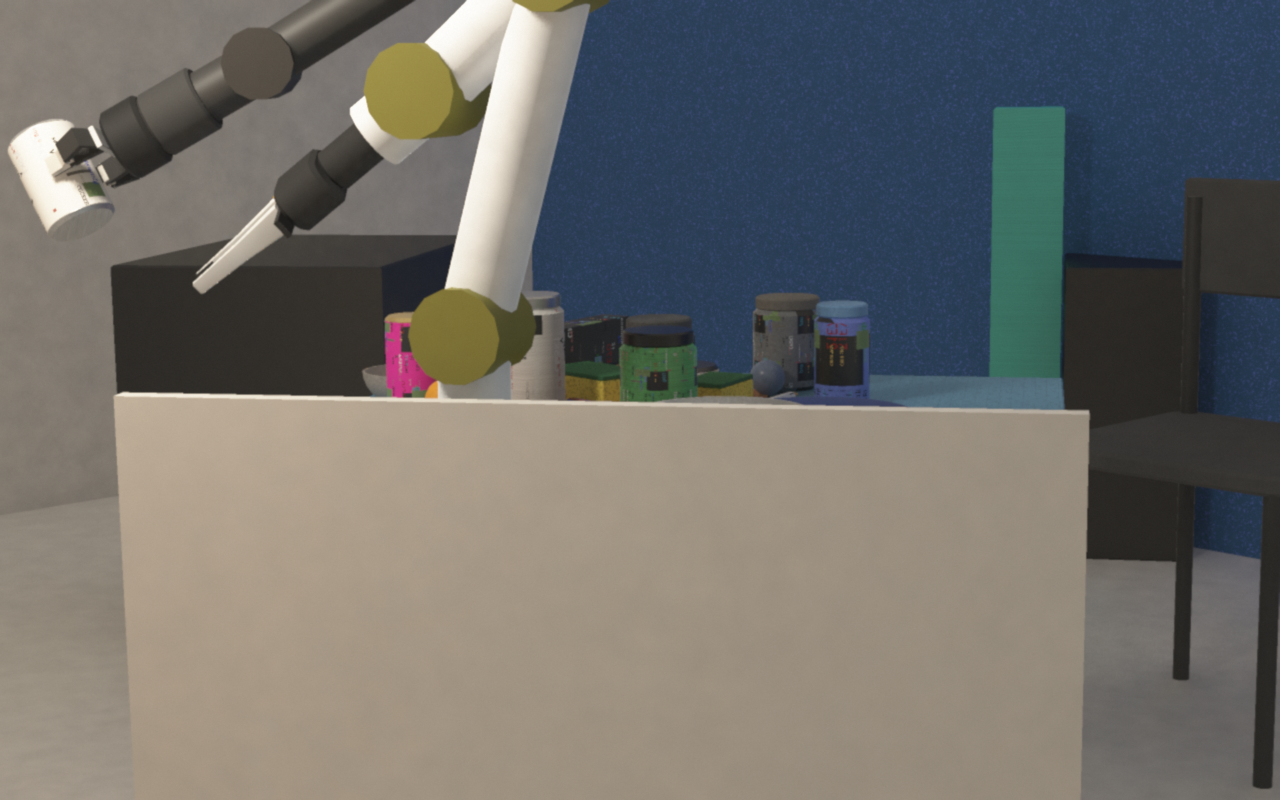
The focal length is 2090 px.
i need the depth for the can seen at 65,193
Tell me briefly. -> About 2.15 metres.
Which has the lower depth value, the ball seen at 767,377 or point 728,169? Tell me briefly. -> Looks like the ball seen at 767,377.
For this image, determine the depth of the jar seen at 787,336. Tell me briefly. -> Depth: 2.56 metres.
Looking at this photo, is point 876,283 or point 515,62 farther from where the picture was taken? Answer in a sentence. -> That would be point 876,283.
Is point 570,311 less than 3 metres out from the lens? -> no
